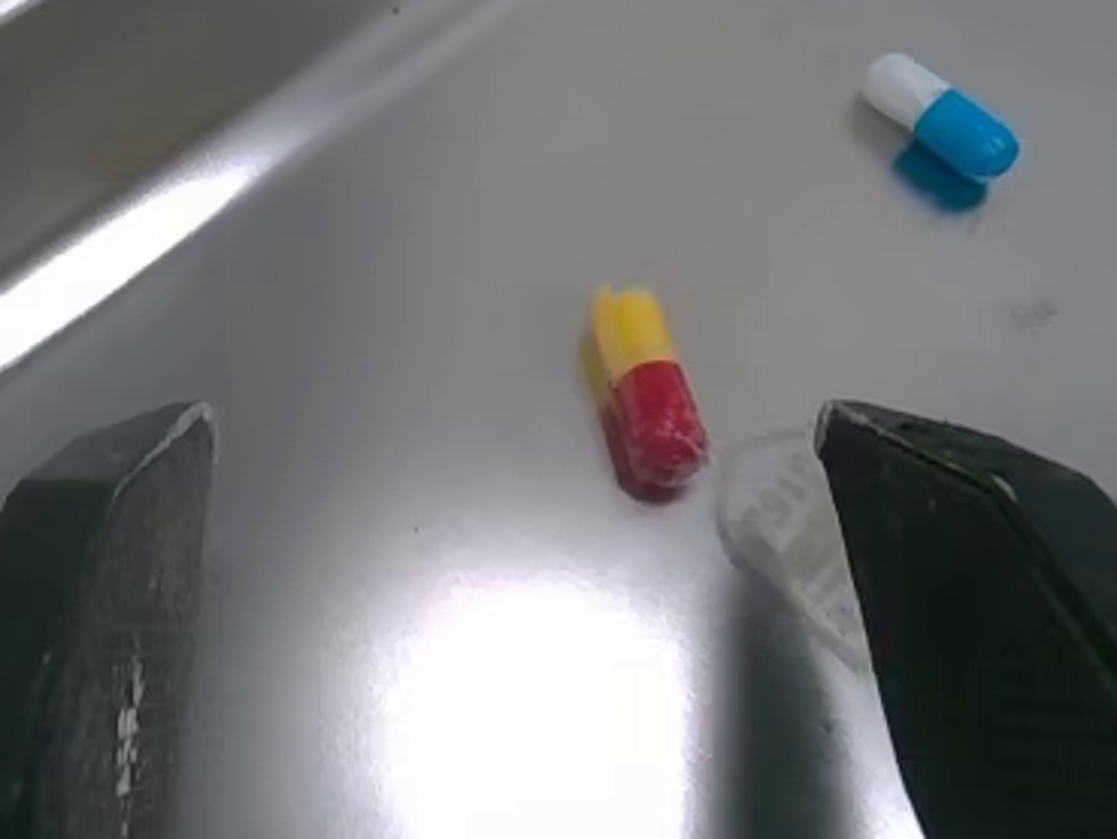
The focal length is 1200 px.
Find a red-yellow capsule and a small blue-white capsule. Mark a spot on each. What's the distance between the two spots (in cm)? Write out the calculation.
Red-yellow capsule: at (655, 434), depth ≈ 11.7 cm
Small blue-white capsule: at (952, 128), depth ≈ 14.1 cm
Difference across the image ≈ 5.2 cm
Depth difference = 14.1 - 11.7 = 2.4 cm
Distance = √(difference across the image² + depth difference²) = √(5.2² + 2.4²) = 5.7 cm
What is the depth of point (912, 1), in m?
0.161
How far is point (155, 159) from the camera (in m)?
0.129
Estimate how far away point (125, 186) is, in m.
0.127
